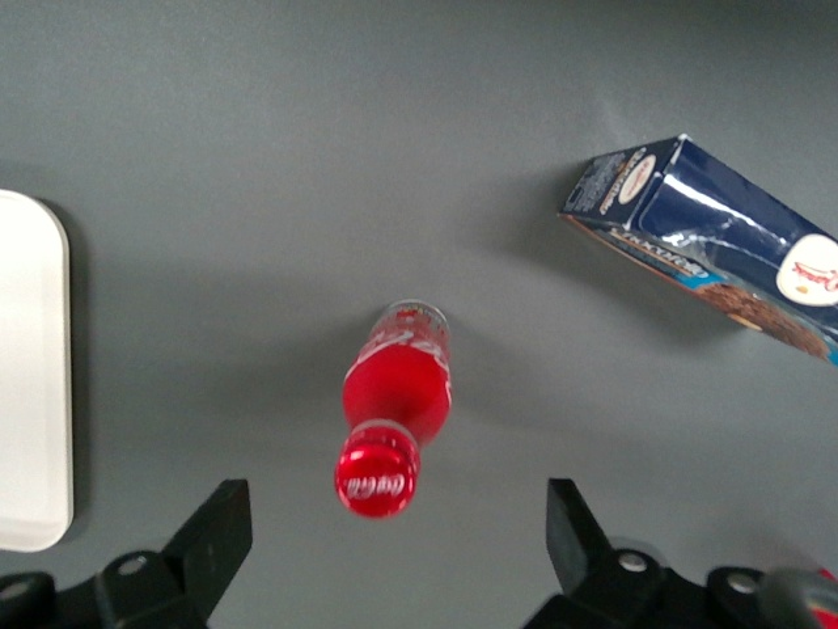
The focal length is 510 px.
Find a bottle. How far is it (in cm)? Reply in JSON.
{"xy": [397, 385], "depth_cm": 21.6}
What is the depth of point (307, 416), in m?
0.363
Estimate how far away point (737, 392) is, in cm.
35.3
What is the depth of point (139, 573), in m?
0.097
